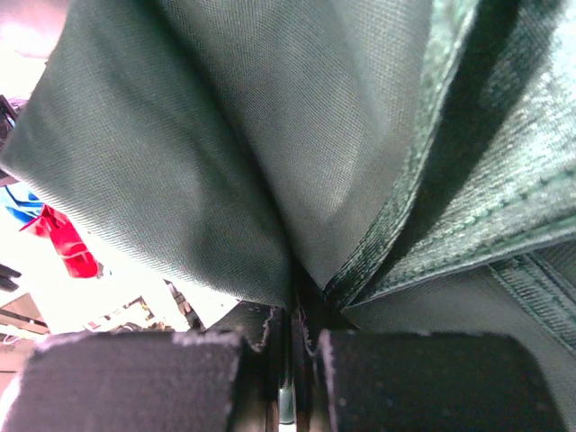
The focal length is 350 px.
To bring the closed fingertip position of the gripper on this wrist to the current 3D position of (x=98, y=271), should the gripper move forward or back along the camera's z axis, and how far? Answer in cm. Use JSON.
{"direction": "forward", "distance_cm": 58.4}

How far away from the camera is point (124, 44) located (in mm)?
84

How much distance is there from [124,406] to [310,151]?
71mm

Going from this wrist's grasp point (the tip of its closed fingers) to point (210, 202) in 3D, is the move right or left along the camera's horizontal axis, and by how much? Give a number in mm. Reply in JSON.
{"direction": "left", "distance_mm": 19}

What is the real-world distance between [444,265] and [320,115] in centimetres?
4.3

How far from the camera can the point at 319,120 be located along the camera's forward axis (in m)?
0.084

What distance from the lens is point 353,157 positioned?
0.082 m

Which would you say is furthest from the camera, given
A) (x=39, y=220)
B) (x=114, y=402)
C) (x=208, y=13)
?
(x=39, y=220)

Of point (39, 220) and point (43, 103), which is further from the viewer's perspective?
point (39, 220)

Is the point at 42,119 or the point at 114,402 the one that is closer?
the point at 114,402

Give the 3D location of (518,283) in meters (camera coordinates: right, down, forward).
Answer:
(0.047, 0.013, 0.072)

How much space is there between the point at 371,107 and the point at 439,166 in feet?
0.060

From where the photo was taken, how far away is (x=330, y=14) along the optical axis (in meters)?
0.067

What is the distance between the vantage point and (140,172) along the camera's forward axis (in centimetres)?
8.6

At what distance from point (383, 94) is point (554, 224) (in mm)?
37

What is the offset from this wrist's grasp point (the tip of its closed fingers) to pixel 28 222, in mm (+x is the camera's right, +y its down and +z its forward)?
(-525, -14, 548)

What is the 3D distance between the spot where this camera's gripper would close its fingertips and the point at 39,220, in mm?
713

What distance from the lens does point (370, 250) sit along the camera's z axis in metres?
0.085

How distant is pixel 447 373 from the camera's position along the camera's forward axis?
0.101 ft

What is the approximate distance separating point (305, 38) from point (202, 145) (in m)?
0.037

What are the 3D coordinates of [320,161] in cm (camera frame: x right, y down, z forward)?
(0.7, -1.5, 8.9)

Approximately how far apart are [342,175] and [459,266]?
0.033 metres

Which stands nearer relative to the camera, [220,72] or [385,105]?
[385,105]

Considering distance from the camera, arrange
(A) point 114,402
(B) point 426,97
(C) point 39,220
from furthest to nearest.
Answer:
(C) point 39,220
(B) point 426,97
(A) point 114,402

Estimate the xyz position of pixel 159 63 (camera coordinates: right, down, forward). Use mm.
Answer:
(-33, -39, 87)

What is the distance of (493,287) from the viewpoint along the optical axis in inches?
3.00

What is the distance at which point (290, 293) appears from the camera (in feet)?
0.332
